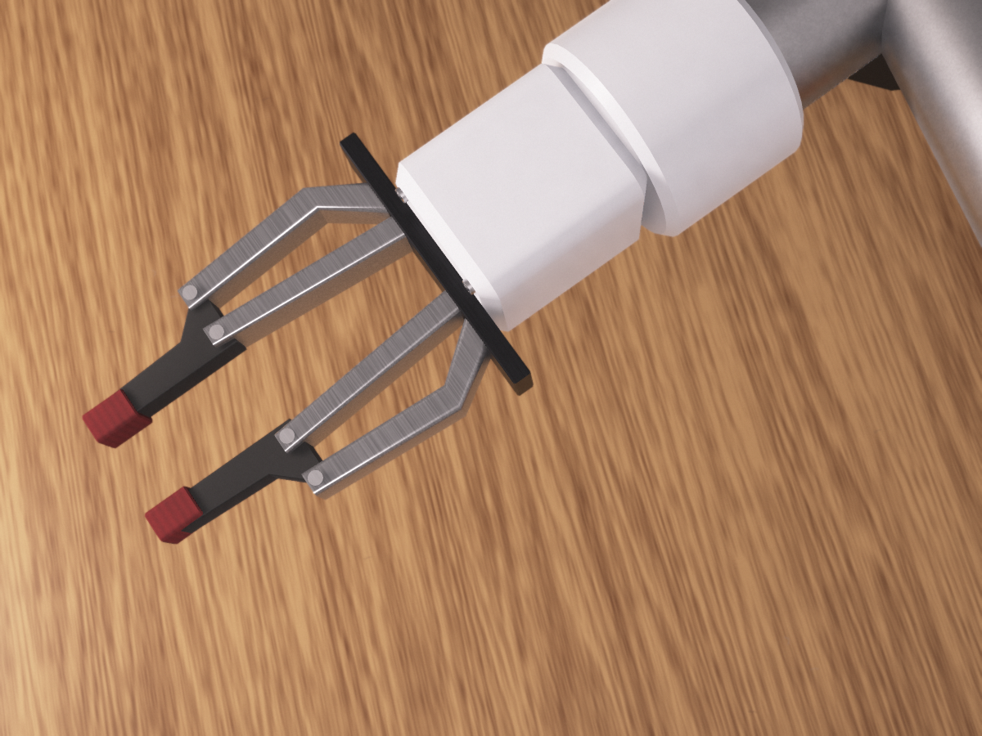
- Along the viewing direction, how far away is the spot at pixel (925, 727)?
- 22.9 inches from the camera.
- Figure out the depth difference between the spot at pixel (23, 132) and the closer spot at pixel (506, 277)
- By about 12.7 inches.
- Say how far the spot at pixel (175, 205) is from the spot at pixel (904, 549).
- Best guess: 15.9 inches.
- camera to the spot at pixel (904, 549) longer than camera to the spot at pixel (282, 244)?
- yes
- Find the depth of the spot at pixel (705, 118).
- Approximately 14.1 inches.
- What's the camera's distance to the spot at pixel (175, 205)?
- It's roughly 26.2 inches from the lens.
- Give the 3D distance separating the spot at pixel (705, 118) and the spot at pixel (925, 727).
- Roughly 13.8 inches.
